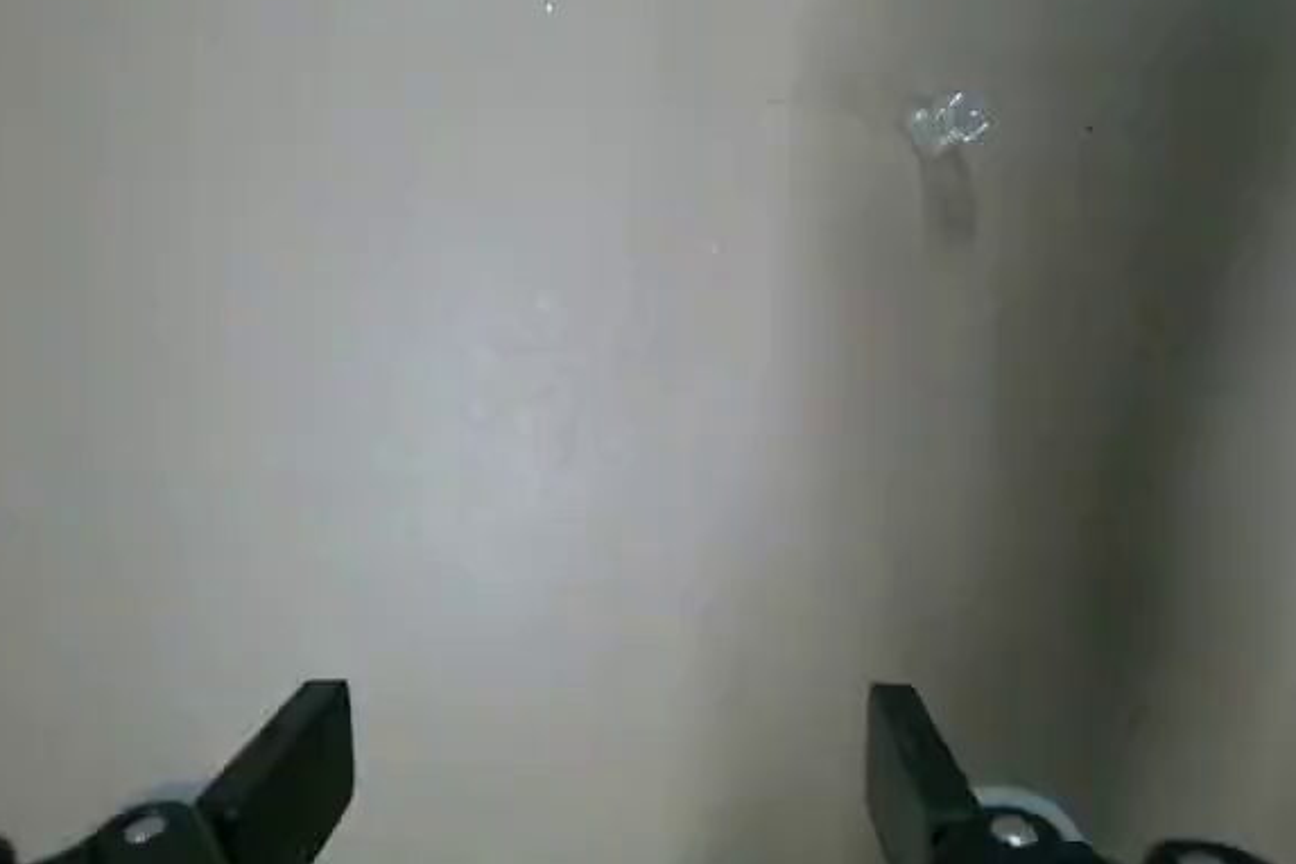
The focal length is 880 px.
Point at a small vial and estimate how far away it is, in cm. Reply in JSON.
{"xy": [942, 125], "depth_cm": 52.9}
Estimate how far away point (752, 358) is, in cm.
56.7
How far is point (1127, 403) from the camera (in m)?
0.562
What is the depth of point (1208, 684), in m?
0.606
